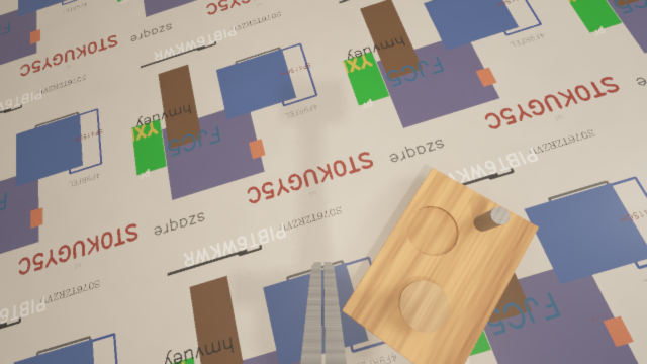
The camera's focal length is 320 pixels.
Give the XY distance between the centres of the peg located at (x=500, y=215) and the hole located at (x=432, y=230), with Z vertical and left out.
roughly 33 mm
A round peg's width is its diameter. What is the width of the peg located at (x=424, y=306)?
roughly 30 mm
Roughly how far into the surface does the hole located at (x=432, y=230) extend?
roughly 4 mm
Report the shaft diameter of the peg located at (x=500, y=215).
roughly 11 mm
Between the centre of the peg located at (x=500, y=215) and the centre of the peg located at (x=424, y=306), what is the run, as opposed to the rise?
roughly 68 mm
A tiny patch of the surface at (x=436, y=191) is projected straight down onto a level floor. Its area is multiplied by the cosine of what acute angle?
roughly 0 degrees
